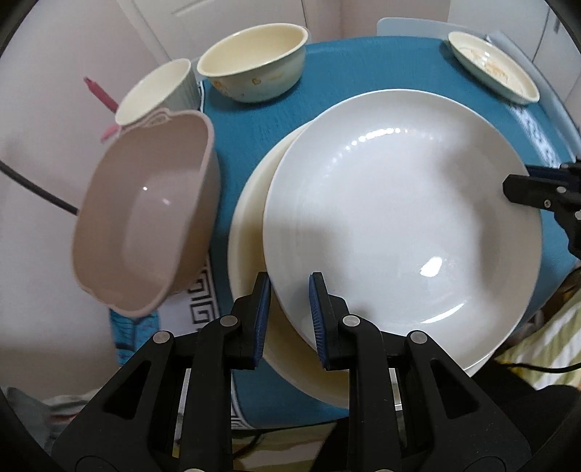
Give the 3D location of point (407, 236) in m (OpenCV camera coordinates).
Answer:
(0.080, 0.000, 0.138)

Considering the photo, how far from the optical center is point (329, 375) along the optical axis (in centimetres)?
10.9

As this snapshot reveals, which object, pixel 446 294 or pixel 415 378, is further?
pixel 446 294

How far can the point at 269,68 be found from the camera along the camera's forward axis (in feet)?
0.527

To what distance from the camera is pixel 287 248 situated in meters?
0.130

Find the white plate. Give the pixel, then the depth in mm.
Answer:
[399,218], 142 mm

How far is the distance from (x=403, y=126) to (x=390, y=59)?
0.155 metres

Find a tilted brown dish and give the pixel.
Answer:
[145,225]

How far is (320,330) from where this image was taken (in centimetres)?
8.0

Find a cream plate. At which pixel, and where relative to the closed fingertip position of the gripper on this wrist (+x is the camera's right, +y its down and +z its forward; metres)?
(250, 232), offset (-0.025, -0.037, 0.014)

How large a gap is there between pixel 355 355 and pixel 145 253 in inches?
7.57

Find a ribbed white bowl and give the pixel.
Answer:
(156, 94)

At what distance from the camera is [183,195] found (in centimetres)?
18.6

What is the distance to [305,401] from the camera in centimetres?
12.6

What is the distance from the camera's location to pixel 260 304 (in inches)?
3.60

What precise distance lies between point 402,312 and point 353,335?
0.074 metres

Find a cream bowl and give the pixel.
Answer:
[254,61]

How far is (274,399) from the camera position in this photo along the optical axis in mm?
130

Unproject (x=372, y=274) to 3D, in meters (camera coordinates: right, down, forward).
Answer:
(0.053, 0.025, 0.136)

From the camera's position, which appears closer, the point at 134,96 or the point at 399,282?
the point at 399,282

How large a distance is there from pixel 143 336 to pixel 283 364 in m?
0.142
